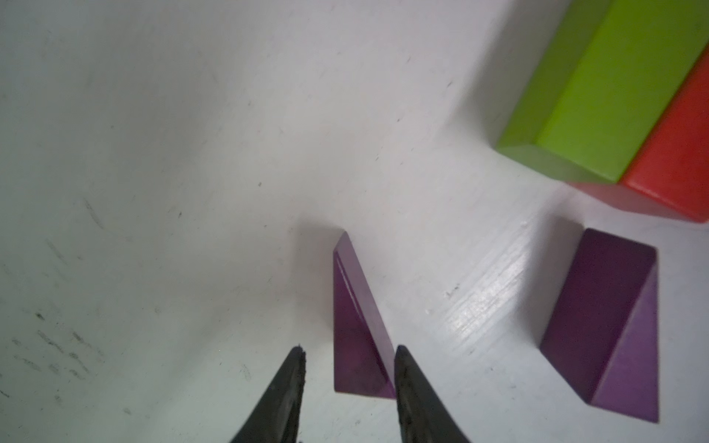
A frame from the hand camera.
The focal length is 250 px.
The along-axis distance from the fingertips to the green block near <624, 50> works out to 0.9 inches.
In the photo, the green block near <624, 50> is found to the right of the gripper.
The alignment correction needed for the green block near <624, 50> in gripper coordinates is 3.1 inches to the right and 3.8 inches up.
